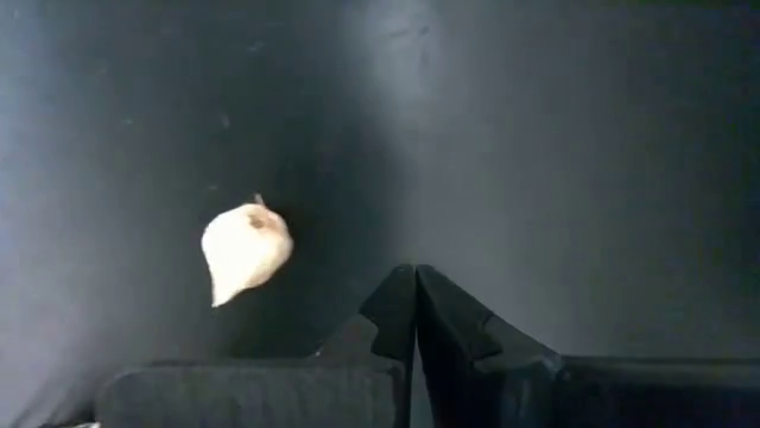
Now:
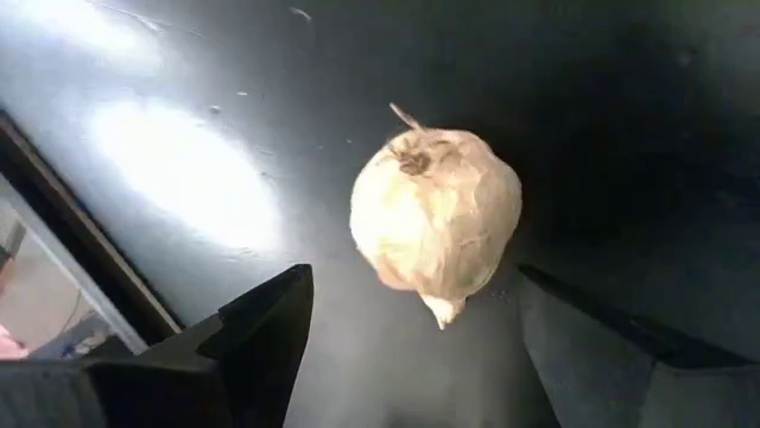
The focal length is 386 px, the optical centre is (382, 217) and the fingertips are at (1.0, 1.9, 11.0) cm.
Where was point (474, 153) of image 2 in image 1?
[281, 226]
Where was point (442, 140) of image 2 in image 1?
[270, 218]
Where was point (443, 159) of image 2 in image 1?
[269, 226]
